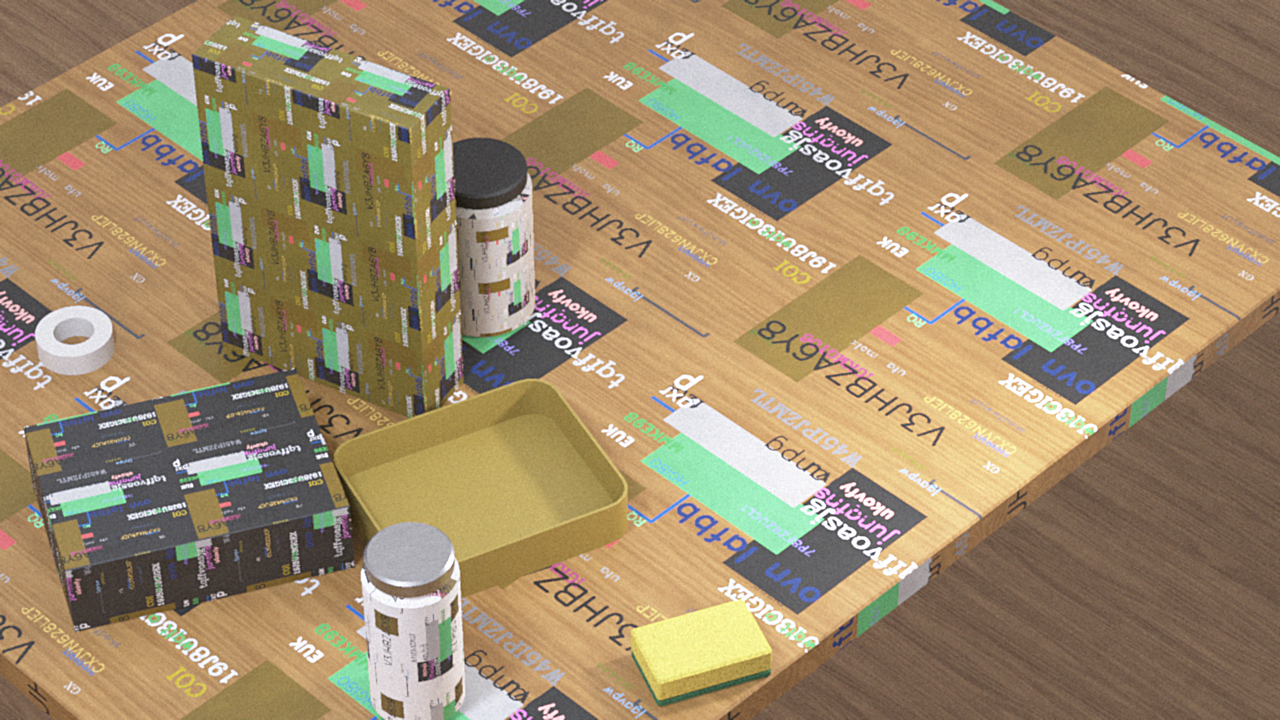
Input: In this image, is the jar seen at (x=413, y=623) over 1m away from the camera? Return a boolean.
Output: True
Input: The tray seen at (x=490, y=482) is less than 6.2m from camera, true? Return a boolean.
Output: True
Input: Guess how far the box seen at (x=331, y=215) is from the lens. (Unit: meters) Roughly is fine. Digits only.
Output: 2.5
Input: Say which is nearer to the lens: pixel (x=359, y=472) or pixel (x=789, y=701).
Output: pixel (x=359, y=472)
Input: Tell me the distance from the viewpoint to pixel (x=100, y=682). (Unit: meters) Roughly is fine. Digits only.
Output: 2.4
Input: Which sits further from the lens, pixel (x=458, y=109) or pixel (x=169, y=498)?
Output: pixel (x=458, y=109)
